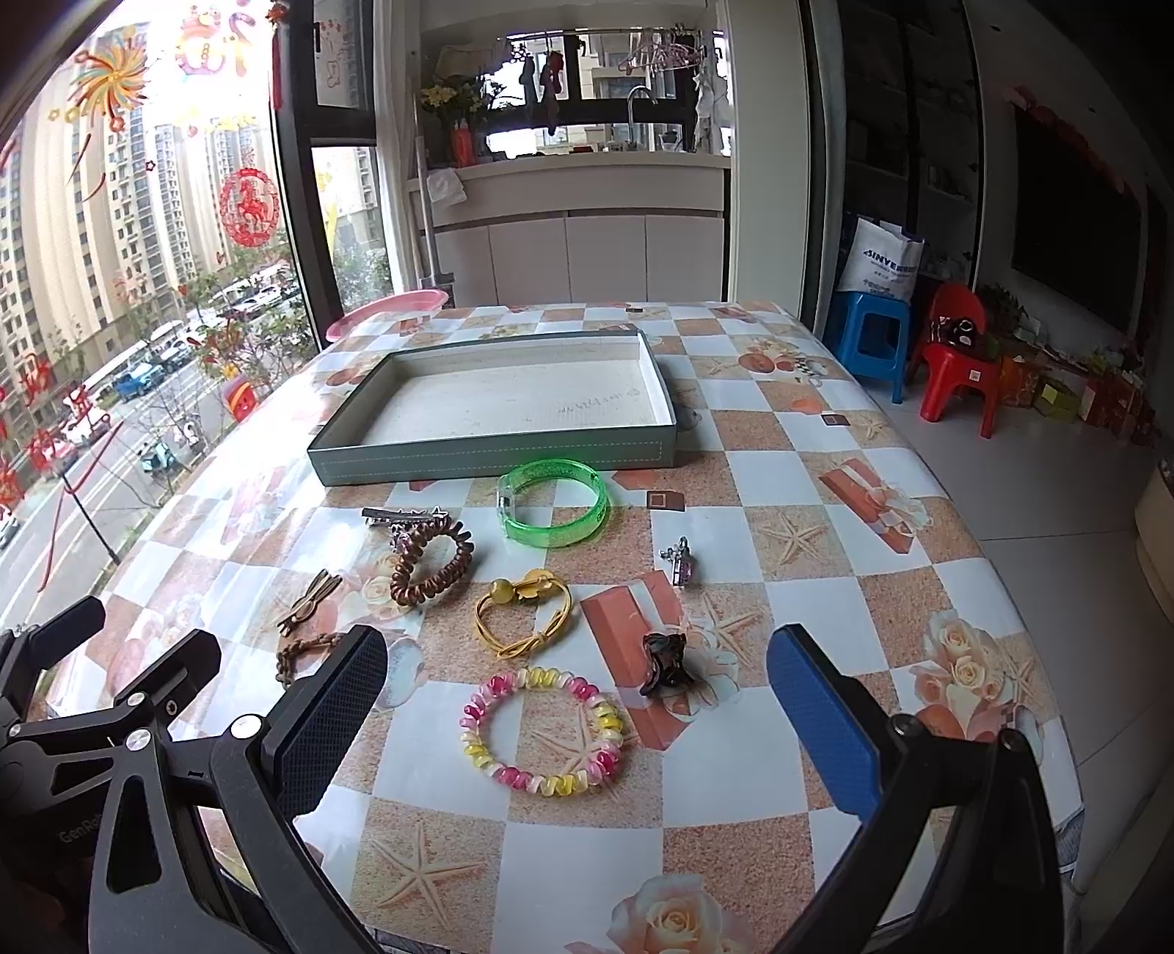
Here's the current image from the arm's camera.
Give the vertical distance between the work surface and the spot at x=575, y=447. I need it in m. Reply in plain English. Its height is 0.022 metres.
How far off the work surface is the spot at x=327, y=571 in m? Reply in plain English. Its height is 0.000 metres.
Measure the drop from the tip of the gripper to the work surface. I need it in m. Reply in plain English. The drop is 0.085 metres.
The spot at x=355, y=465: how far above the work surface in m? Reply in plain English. Its height is 0.020 metres.
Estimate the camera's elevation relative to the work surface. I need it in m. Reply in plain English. It's 0.197 metres up.
